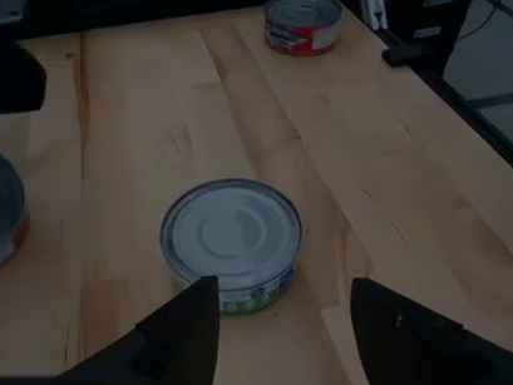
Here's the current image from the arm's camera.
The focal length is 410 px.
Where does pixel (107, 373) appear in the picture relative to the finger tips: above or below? Below
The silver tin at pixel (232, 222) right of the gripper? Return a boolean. False
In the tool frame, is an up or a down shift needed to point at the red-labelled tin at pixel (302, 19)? up
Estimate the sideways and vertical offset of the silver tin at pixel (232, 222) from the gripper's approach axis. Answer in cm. left: 2.4 and down: 2.8
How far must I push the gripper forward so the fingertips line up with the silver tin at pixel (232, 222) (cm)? 14.2
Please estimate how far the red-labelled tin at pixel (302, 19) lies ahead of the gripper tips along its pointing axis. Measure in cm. 38.4
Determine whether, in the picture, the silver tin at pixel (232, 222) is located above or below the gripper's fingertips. Above
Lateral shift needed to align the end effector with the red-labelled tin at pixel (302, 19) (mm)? right: 41
